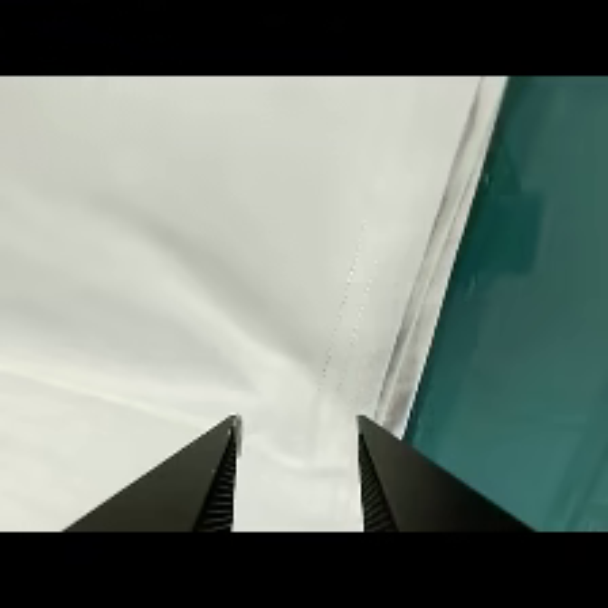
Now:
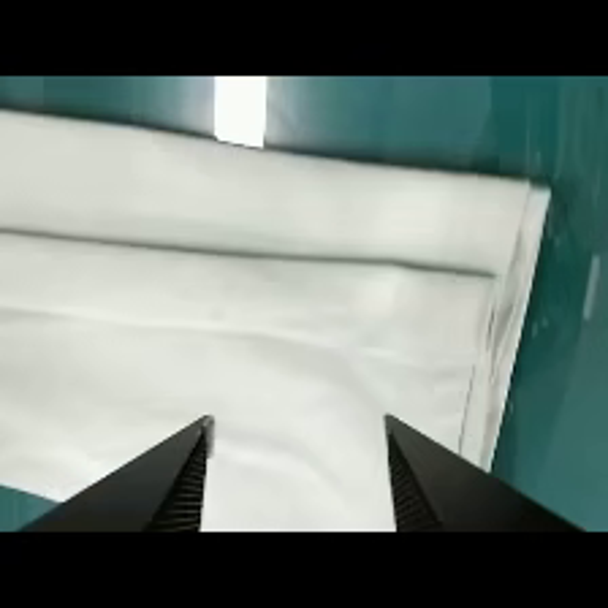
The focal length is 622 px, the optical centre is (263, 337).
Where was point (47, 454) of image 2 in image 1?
out of view
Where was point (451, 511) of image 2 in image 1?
on the gripper
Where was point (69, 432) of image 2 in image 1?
out of view
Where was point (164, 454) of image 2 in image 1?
on the gripper
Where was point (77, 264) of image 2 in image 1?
out of view
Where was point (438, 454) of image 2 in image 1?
on the gripper
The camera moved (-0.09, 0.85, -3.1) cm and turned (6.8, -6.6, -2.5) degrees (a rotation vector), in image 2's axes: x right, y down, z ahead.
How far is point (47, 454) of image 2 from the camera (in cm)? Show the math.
Match in image 1: out of view, so can't triangulate
Depth by eye ~ 31.5 cm
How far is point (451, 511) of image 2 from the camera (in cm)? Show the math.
Match in image 1: it moves with the camera, so can't triangulate
Depth by eye ~ 11.8 cm
